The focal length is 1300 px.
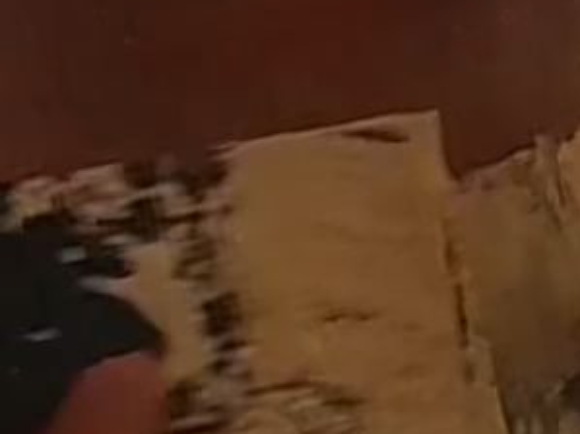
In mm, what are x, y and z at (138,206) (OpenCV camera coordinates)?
(-28, -2, 257)

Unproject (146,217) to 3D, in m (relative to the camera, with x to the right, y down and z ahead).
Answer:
(-0.027, 0.000, 0.258)

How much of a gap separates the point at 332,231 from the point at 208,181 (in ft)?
0.089

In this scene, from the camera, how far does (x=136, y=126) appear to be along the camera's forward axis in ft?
1.478

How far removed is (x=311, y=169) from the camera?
0.268 metres

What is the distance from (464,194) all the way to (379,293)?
0.028 meters

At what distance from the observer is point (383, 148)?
27.1cm

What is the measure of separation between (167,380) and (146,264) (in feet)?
0.074

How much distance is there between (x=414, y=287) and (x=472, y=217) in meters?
0.020

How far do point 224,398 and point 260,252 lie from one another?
0.029m

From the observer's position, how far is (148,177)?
0.257 m

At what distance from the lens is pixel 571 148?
0.873 ft

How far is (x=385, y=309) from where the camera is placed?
0.270 metres

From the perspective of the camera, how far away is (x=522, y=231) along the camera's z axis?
27.5 centimetres

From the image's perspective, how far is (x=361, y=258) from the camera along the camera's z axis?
0.269 metres

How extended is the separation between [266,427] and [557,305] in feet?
0.218

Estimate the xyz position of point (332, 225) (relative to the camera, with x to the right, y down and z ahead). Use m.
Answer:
(0.009, 0.002, 0.268)

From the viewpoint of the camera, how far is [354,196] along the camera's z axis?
0.269 meters
